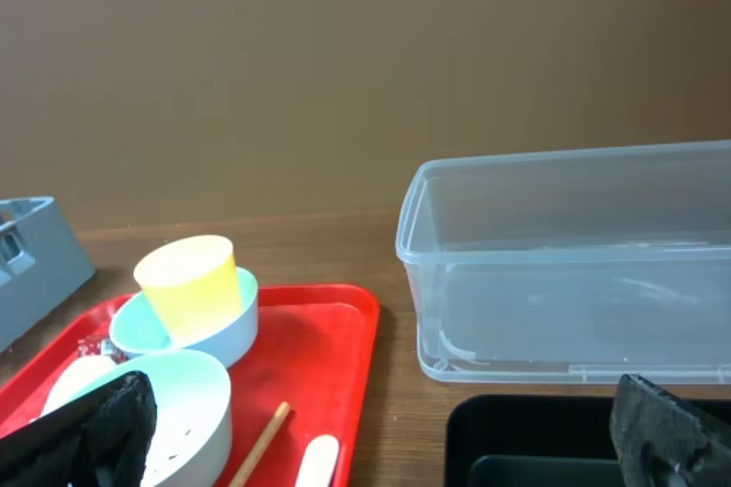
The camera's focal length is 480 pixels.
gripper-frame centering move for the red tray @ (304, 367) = left 6 centimeters, then down 19 centimeters
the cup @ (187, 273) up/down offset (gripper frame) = down 11 centimeters
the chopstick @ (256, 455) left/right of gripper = left
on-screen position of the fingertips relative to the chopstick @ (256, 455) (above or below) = above
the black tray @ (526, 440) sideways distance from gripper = right 8 centimeters
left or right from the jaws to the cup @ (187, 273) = left
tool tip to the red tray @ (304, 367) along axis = 22 centimeters
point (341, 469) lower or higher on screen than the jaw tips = lower
